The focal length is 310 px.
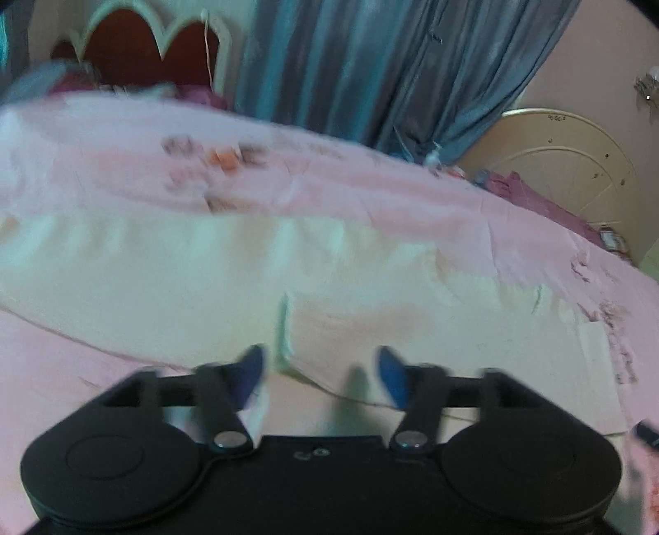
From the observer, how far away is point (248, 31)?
3.441 ft

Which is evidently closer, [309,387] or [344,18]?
[309,387]

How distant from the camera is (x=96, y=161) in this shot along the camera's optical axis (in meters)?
0.25

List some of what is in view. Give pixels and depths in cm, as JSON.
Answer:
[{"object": "pink floral bed sheet", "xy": [370, 193], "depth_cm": 32.1}, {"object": "cream-white small garment", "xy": [247, 280], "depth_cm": 20.6}, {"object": "round cream board", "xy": [568, 164], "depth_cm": 123.3}, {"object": "blue curtain", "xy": [370, 61], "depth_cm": 110.9}]

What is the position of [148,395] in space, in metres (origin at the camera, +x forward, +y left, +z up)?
(0.075, 0.051, -0.034)

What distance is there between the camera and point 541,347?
0.23m

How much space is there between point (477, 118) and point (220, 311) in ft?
4.90

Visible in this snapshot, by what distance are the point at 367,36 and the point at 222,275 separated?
136.9 cm

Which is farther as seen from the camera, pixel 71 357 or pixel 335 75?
pixel 335 75

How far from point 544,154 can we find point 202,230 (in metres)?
1.77

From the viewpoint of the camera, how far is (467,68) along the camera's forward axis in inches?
41.43

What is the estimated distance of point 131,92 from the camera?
1050mm

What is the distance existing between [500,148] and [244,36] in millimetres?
1401

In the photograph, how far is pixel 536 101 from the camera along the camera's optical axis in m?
1.08

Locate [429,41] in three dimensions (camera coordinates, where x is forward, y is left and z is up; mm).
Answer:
(988, -468, 1044)

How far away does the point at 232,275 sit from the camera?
206mm

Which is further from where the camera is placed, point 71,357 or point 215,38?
point 215,38

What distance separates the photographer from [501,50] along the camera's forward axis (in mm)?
941
